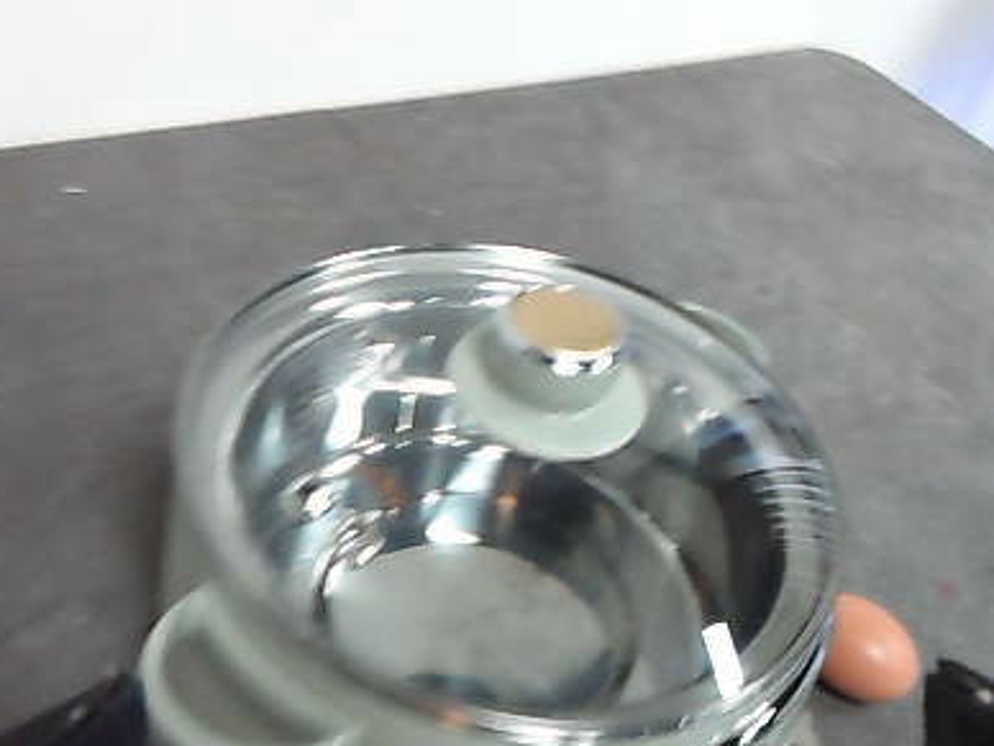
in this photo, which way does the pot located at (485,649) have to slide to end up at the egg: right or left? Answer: Right
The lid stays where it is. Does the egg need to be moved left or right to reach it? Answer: Left
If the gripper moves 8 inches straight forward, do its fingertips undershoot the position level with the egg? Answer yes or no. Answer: Yes
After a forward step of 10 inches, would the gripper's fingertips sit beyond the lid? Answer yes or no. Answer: No
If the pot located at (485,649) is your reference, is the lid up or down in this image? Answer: Up
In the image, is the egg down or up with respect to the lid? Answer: Down
